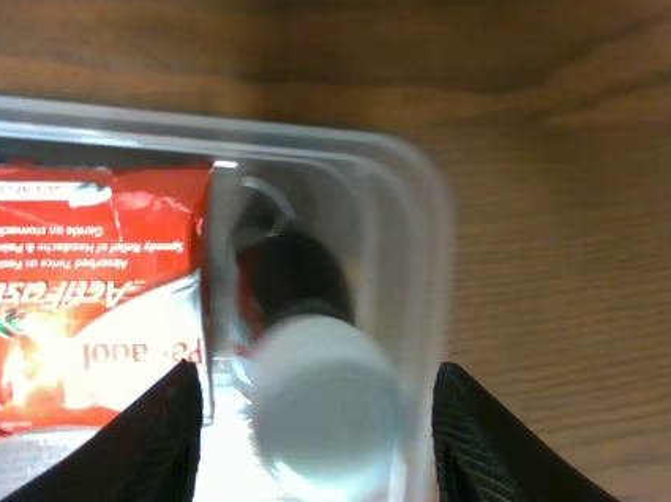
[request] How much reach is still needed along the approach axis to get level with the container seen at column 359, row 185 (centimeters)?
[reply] 12.1 cm
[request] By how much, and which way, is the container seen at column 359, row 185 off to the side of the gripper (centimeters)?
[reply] right 1.6 cm
